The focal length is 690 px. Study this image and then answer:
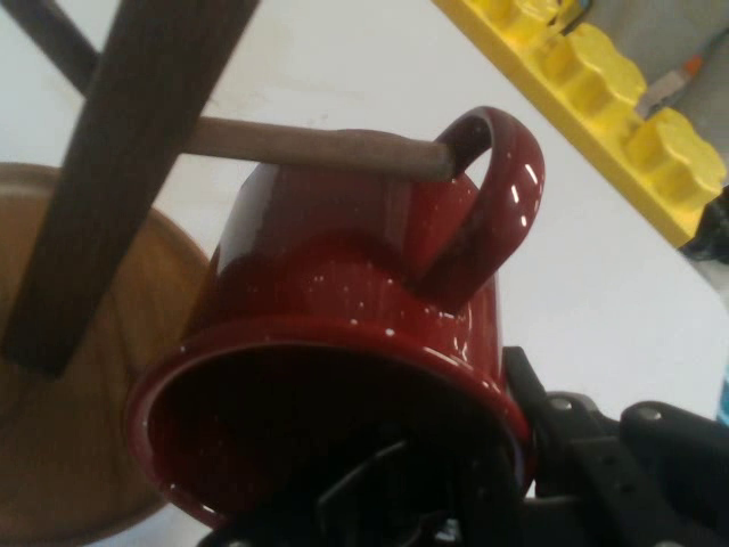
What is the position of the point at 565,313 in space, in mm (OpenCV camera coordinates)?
(133, 28, 460)

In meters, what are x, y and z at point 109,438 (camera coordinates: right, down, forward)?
(-0.092, 0.060, 0.249)

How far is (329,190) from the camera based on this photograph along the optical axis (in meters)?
0.160

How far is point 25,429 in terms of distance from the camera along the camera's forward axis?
23.7 centimetres

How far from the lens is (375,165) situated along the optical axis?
0.160m

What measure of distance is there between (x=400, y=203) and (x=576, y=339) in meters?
0.329

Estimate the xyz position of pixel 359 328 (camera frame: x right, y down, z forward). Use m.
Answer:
(-0.001, 0.010, 0.123)

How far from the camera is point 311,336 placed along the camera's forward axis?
0.402ft

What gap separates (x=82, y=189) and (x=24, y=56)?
7.43 inches

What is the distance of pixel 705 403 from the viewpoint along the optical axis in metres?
0.492

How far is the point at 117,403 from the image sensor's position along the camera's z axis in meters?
0.257

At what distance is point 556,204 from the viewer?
0.528 meters

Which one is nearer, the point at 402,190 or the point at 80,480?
the point at 402,190

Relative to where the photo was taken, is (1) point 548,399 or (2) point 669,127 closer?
(1) point 548,399

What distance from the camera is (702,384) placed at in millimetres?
503

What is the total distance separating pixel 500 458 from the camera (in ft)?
0.375

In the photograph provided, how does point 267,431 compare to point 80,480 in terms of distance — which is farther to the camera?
point 80,480

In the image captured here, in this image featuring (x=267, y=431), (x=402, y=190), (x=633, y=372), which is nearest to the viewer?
(x=402, y=190)

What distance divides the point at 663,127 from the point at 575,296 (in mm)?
526

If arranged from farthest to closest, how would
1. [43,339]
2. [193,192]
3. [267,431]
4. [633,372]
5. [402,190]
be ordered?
1. [633,372]
2. [193,192]
3. [43,339]
4. [267,431]
5. [402,190]

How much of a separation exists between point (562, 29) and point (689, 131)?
22.2cm

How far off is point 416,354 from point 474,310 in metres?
0.024

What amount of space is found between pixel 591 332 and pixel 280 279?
1.215ft
